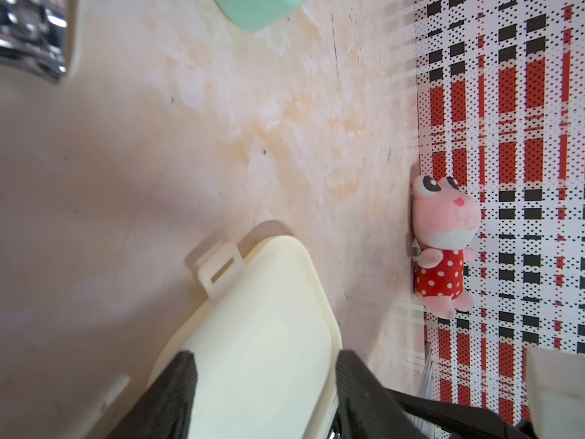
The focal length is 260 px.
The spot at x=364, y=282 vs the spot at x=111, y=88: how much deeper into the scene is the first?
18.8 centimetres
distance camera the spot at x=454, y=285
42.7 centimetres
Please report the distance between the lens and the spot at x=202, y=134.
10.2 centimetres
